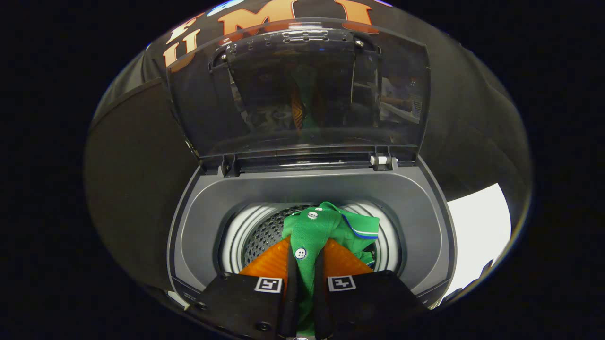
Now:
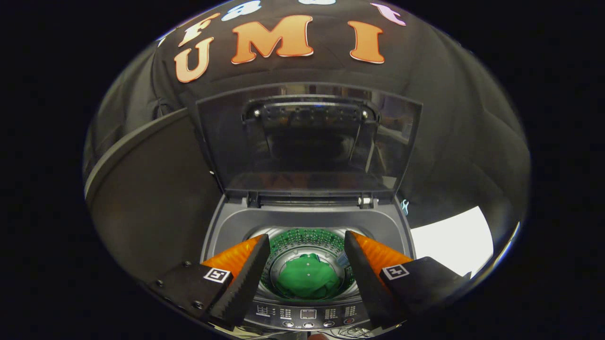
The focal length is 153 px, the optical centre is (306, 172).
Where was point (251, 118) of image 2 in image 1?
[219, 64]
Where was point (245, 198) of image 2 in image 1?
[220, 166]
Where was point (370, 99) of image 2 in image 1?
[362, 31]
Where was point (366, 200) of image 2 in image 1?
[381, 159]
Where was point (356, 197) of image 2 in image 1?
[367, 154]
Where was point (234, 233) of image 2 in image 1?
[211, 213]
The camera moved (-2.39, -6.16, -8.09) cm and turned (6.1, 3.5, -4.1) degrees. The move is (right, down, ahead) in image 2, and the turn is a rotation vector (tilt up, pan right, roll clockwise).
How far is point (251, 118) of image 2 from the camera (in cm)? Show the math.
Same point in image 1: (219, 64)
Lens distortion: too large to triangulate
Depth by eye ≈ 21.2 cm
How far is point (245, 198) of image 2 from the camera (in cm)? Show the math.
Same point in image 1: (220, 166)
Lens distortion: too large to triangulate
Depth by eye ≈ 30.3 cm
